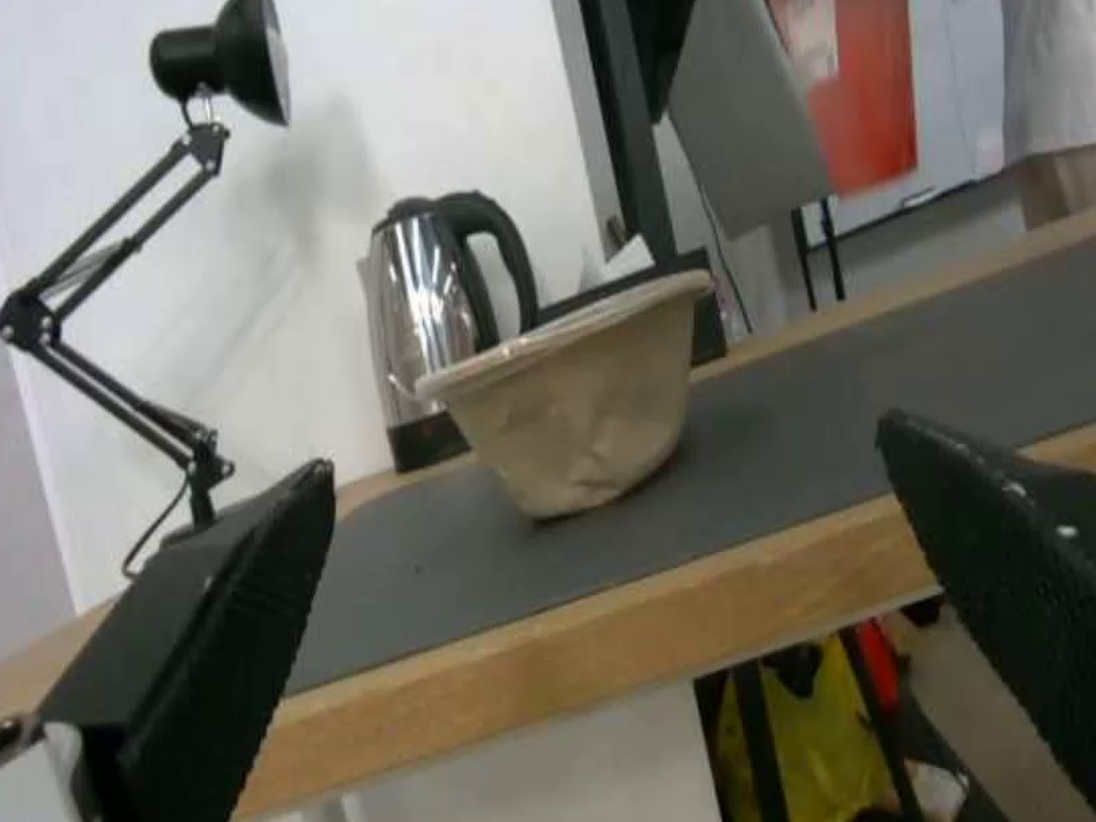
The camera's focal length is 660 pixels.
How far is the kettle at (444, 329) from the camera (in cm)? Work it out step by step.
True span ≈ 19.8 cm
Edges: (372, 339), (536, 317)
Apparent span = √((536 - 372)² + (339 - 317)²) = 165 px
Depth = focal length · true span / apparent span = 660 · 19.8 / 165 = 79.2 cm
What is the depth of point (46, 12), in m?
0.900
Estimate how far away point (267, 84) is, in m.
0.695
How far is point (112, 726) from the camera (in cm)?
6.9
